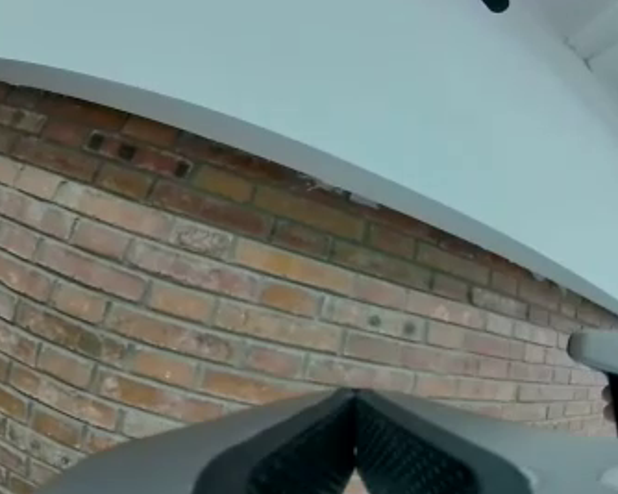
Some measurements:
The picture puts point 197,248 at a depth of 49.1 cm.
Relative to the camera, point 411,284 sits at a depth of 57.0 cm.
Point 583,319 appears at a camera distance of 70.8 cm.
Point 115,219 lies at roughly 46.8 cm from the camera.
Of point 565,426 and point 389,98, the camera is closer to point 389,98.
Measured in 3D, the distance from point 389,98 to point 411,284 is 38.0 cm.
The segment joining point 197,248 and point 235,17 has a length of 42.5 cm.
